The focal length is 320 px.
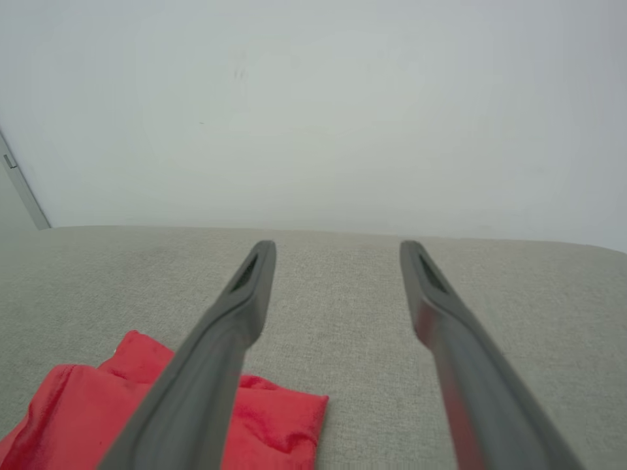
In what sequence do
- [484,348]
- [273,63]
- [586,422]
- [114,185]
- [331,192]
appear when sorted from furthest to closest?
[114,185], [331,192], [273,63], [586,422], [484,348]

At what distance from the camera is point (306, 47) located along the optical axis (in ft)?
1.832

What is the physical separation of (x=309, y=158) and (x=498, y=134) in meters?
0.353

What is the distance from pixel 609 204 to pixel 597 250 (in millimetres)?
188

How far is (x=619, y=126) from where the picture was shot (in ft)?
1.608

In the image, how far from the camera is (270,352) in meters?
0.308

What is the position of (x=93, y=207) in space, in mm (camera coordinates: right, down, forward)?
(-575, -73, 861)

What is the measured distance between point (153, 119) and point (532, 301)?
75.8 cm

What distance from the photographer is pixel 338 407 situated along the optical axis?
253mm

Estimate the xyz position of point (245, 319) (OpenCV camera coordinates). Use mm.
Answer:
(-17, 21, 82)

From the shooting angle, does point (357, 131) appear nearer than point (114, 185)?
Yes

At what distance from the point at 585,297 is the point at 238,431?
382 millimetres

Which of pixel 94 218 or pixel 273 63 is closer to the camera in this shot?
pixel 273 63

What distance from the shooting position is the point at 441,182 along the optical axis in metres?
0.607

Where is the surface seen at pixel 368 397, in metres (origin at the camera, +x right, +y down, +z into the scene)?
(0.044, 0.132, 0.258)

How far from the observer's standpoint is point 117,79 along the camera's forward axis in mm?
675

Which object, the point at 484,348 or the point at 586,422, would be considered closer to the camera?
the point at 484,348

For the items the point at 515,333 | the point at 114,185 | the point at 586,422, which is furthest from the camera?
the point at 114,185

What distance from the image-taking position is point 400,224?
66.7 centimetres

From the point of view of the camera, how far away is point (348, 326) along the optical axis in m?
0.326

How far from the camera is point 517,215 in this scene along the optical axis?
1.978ft

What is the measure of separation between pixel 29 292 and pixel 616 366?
2.212 ft

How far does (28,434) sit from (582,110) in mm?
792
